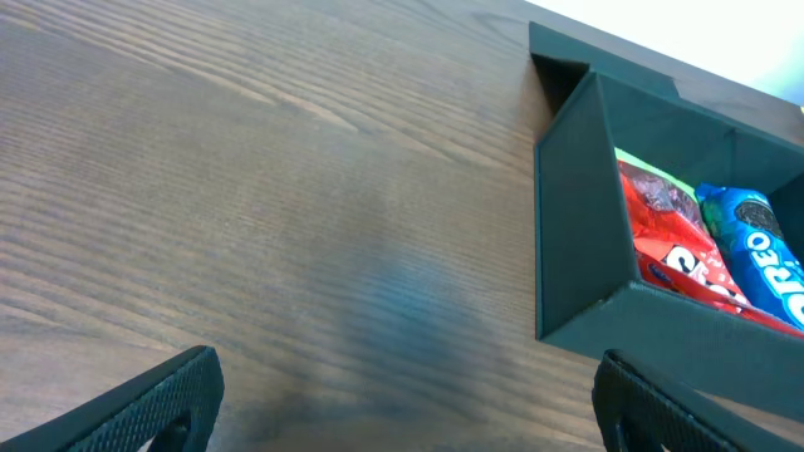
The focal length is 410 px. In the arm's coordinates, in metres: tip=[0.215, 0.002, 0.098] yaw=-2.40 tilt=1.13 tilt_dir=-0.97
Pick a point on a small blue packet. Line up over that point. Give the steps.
Small blue packet: pixel (763, 265)
Where the gripper would land: (332, 447)
Offset right in the picture: about 0.274 m
Offset up in the picture: about 0.117 m
Picture right, in the arm's axes = (cos(yaw), sin(yaw)) = (cos(-2.40), sin(-2.40)) = (-0.737, -0.675)
Picture up, in the arm's axes = (-sin(yaw), cos(yaw)) = (0.675, -0.737)
Move = offset right * picture right + offset up * picture up = 0.274 * (-0.737, -0.675) + 0.117 * (0.675, -0.737) = (-0.123, -0.271) m
Target = tip + move = (0.215, 0.002) + (-0.123, -0.271) = (0.092, -0.269) m
Distance to move = sqrt((-0.123)^2 + (-0.271)^2) = 0.298 m
Already lined up (within 0.02 m)? 0.298 >= 0.02, so no
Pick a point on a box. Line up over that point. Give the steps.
Box: pixel (604, 312)
Where the gripper would land: (332, 447)
Offset right in the picture: about 0.120 m
Offset up in the picture: about 0.058 m
Picture right, in the arm's axes = (cos(yaw), sin(yaw)) = (cos(-2.40), sin(-2.40)) = (-0.737, -0.675)
Picture up, in the arm's axes = (-sin(yaw), cos(yaw)) = (0.675, -0.737)
Move = offset right * picture right + offset up * picture up = 0.120 * (-0.737, -0.675) + 0.058 * (0.675, -0.737) = (-0.049, -0.124) m
Target = tip + move = (0.215, 0.002) + (-0.049, -0.124) = (0.166, -0.122) m
Distance to move = sqrt((-0.049)^2 + (-0.124)^2) = 0.133 m
Already lined up (within 0.02 m)? 0.133 >= 0.02, so no
